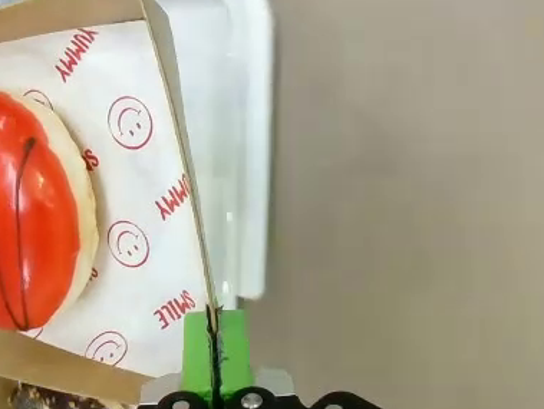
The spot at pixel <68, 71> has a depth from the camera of 16cm.
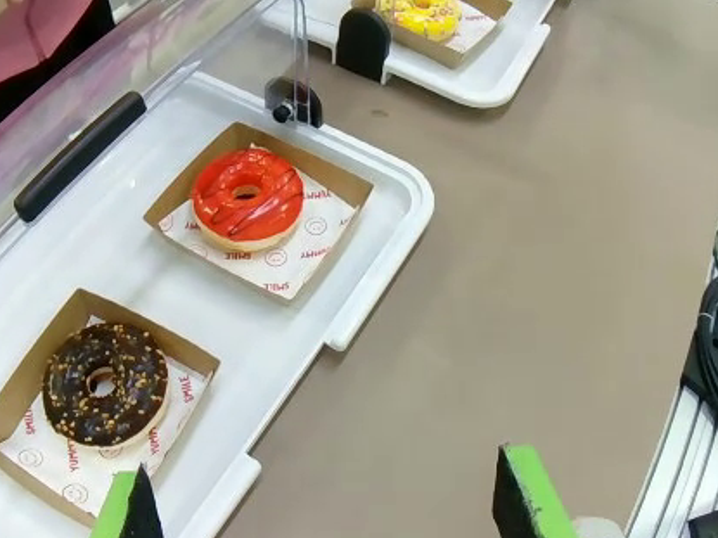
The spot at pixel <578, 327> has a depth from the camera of 50cm.
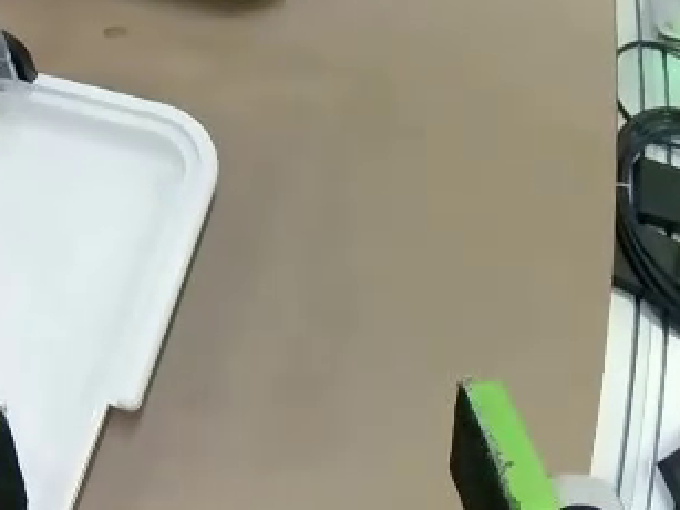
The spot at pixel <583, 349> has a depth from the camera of 47cm.
